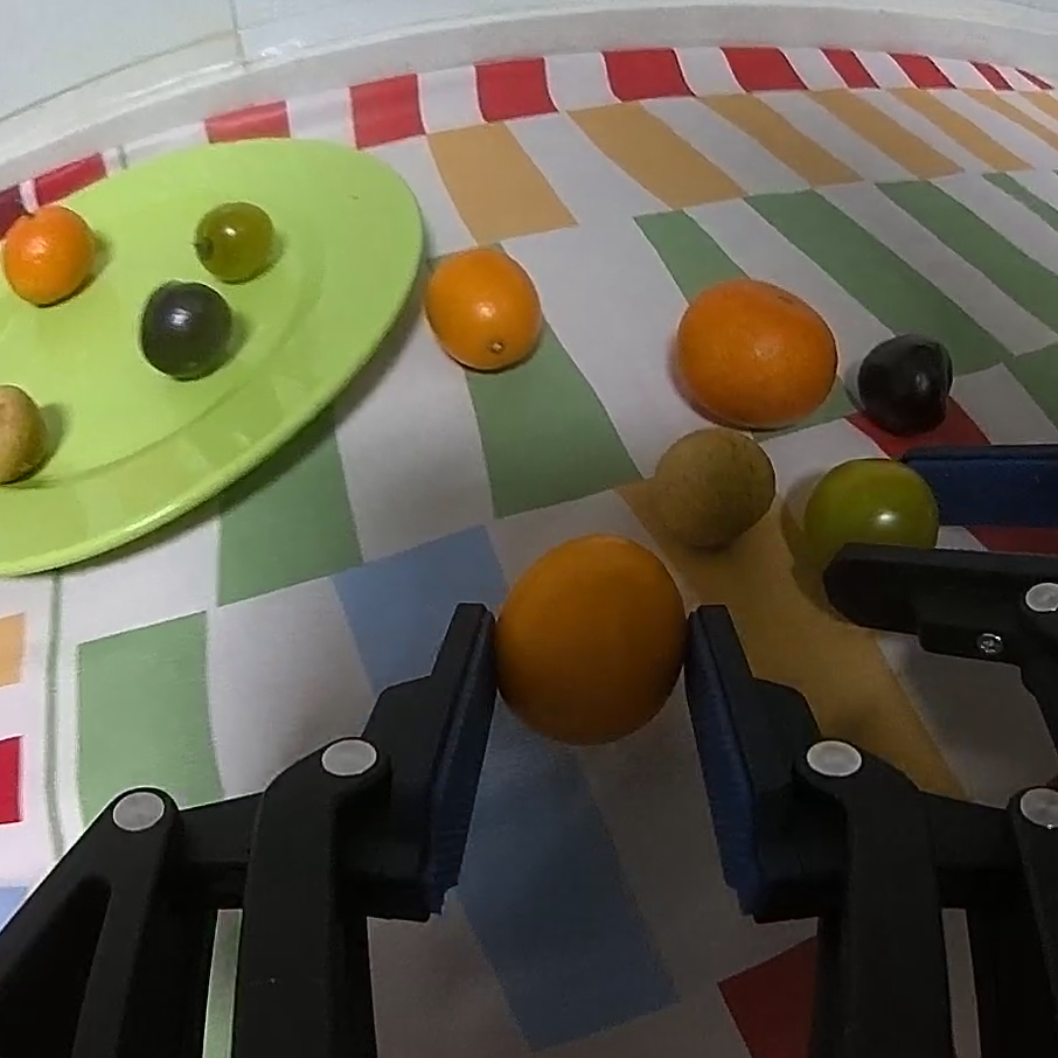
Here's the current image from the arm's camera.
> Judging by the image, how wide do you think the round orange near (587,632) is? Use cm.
3.1 centimetres
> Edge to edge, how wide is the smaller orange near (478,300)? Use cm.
3.0 centimetres
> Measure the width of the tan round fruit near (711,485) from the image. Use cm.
2.7 centimetres
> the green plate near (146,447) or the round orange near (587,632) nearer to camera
the round orange
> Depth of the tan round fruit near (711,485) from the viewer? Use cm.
15.0 centimetres
